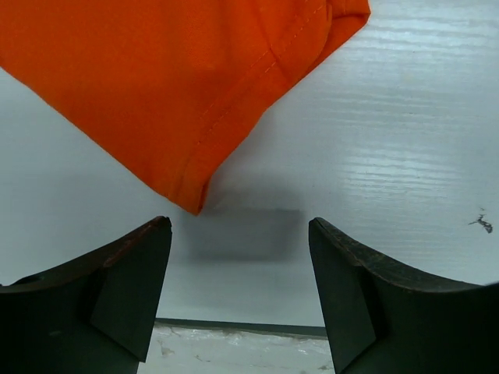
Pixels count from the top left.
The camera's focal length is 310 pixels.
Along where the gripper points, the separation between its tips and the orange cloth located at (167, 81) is 4.4 centimetres.
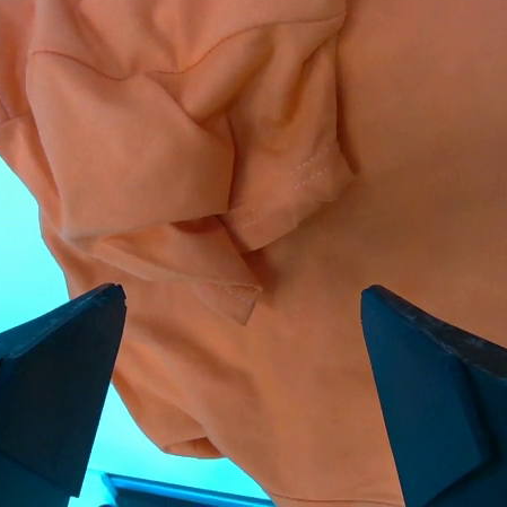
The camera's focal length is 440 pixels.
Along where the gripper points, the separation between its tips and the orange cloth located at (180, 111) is 6.6 centimetres.
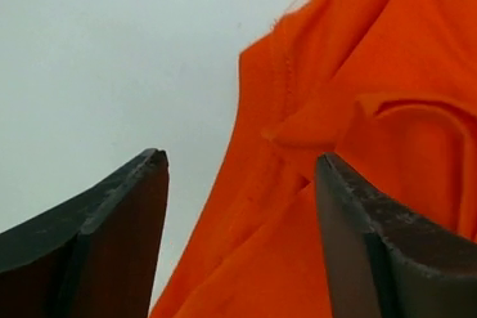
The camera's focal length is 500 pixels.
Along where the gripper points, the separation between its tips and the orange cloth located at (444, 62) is 7.6 centimetres.
